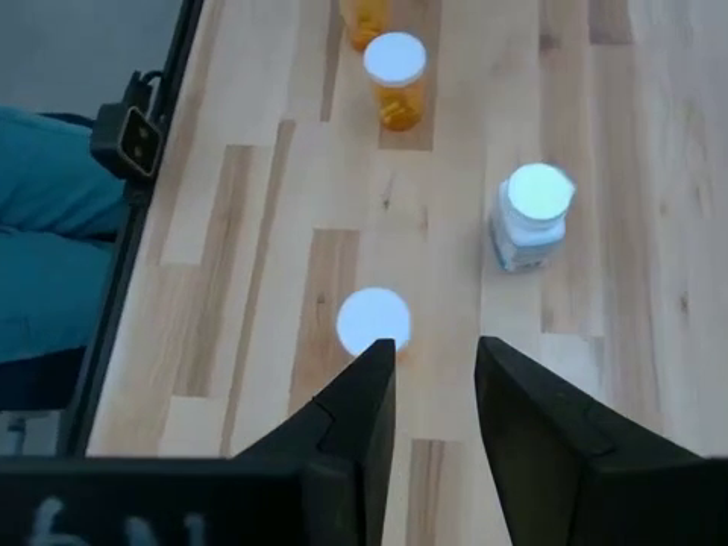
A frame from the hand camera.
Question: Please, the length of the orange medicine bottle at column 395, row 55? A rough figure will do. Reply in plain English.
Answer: Lengthwise, the orange medicine bottle at column 395, row 55 comes in at around 0.07 meters.

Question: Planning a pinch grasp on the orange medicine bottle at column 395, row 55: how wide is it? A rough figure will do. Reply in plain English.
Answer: For the orange medicine bottle at column 395, row 55, the width is 0.04 meters.

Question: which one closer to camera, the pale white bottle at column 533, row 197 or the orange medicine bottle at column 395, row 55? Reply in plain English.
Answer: In the depth comparison of the pale white bottle at column 533, row 197 and the orange medicine bottle at column 395, row 55, the closer one is the pale white bottle.

